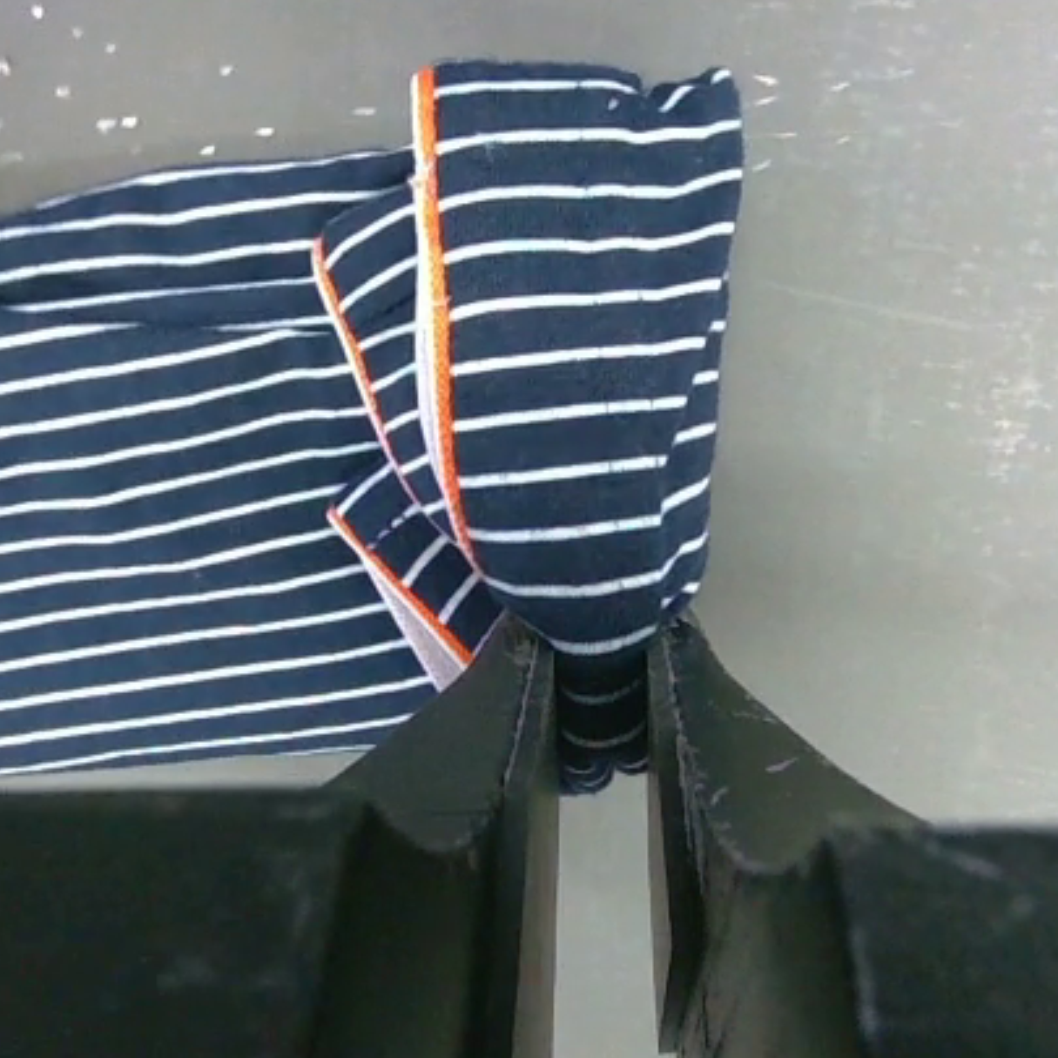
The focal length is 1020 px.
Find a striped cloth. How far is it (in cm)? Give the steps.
Location: (176, 463)
Edge pixels: (237, 753), (246, 165)
Span in pixels = √((246 - 237)² + (753 - 165)²) = 588 px
Real span ≈ 9.4 cm
Depth = focal length · real span / span in pixels = 1020 · 9.4 / 588 = 16.3 cm
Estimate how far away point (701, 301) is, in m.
0.12
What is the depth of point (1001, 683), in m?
0.16
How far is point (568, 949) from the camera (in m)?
0.18
